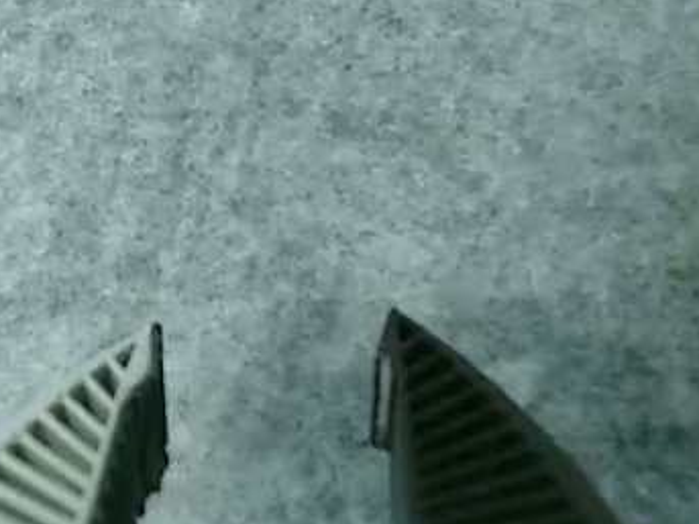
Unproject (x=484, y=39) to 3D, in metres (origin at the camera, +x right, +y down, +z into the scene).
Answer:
(0.022, -0.036, 0.150)

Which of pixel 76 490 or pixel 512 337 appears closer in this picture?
pixel 76 490

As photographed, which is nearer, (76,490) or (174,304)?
(76,490)

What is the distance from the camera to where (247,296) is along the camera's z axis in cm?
14.2

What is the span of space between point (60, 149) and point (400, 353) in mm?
68

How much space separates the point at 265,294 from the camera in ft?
0.466

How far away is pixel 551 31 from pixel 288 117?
4.4 centimetres

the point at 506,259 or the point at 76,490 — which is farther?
the point at 506,259

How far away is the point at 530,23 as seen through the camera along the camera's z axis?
5.93 inches

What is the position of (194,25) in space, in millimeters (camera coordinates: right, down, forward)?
(-26, -40, 152)

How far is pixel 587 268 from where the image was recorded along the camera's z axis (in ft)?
0.467

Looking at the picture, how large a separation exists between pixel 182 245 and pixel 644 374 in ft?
0.235

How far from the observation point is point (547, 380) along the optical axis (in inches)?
5.47

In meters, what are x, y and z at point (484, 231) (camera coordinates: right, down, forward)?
(0.020, -0.005, 0.143)

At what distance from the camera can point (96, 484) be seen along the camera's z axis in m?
0.094

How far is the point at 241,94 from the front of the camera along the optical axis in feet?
0.489

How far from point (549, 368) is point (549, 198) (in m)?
0.026

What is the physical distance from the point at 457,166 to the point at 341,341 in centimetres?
3.3

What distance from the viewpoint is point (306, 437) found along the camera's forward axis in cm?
13.7

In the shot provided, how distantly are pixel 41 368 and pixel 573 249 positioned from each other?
8.4 centimetres

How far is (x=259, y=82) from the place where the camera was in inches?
5.88
